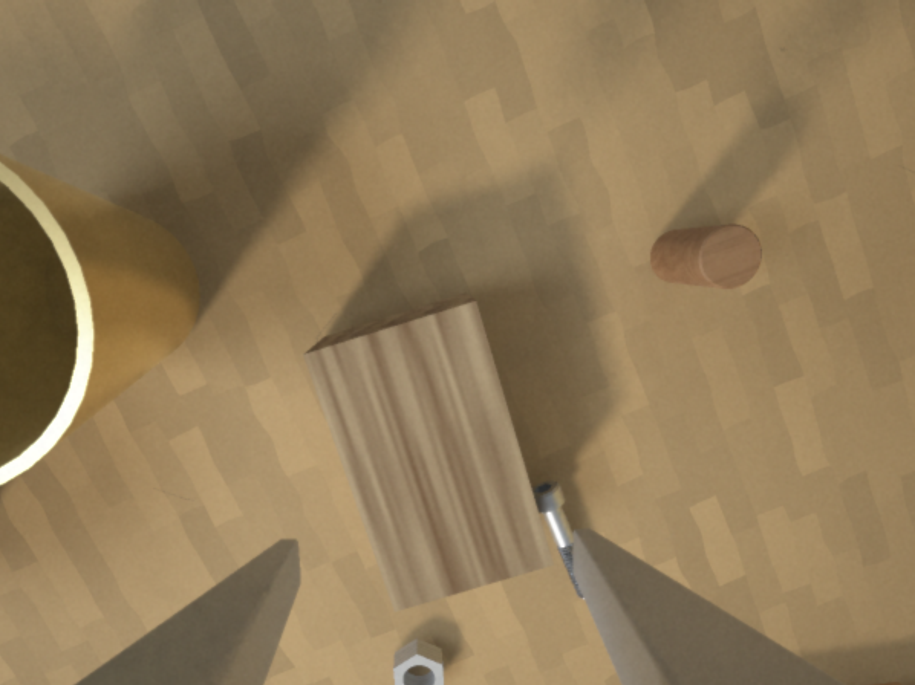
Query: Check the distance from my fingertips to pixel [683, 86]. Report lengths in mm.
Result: My estimate: 181mm.
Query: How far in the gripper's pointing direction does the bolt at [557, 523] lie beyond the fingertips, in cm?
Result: Approx. 9.3cm.
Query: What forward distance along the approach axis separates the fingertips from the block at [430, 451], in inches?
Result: Close to 2.4in.
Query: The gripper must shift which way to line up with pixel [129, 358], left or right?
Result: It's left for pixel [129, 358].
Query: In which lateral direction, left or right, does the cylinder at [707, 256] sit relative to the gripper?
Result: I'm going with right.
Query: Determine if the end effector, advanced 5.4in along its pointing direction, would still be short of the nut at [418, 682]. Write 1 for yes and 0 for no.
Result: 0
